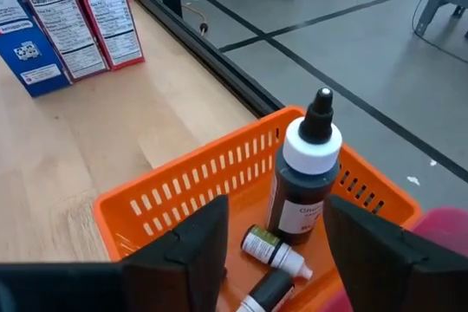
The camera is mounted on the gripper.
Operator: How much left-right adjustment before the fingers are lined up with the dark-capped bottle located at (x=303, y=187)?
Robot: right: 17 millimeters
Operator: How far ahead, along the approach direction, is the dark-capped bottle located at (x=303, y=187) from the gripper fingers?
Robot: approx. 30 millimeters
